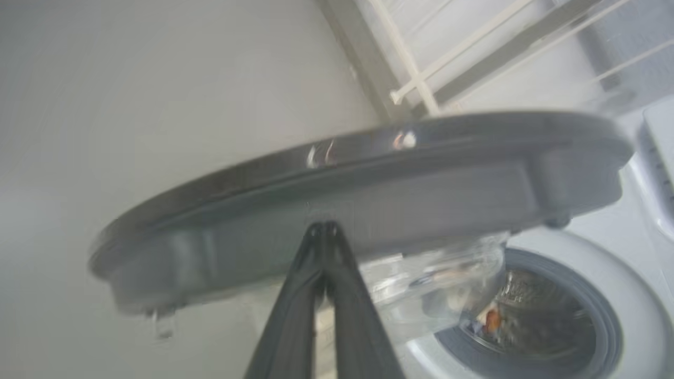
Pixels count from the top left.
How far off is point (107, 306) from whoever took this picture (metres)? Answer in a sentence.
Along the camera's viewing axis, point (107, 306) is 0.447 metres out.
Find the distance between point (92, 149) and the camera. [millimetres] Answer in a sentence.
Point (92, 149) has a depth from the camera of 518 millimetres.
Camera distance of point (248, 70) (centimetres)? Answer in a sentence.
Along the camera's viewing axis, point (248, 70) is 84.0 centimetres out.
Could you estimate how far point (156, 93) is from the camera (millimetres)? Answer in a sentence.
The estimated depth of point (156, 93) from the camera is 644 millimetres.
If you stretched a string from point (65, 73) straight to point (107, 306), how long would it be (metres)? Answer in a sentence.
From point (65, 73) to point (107, 306) it is 0.522 metres.
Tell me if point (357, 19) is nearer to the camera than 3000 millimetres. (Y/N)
Y
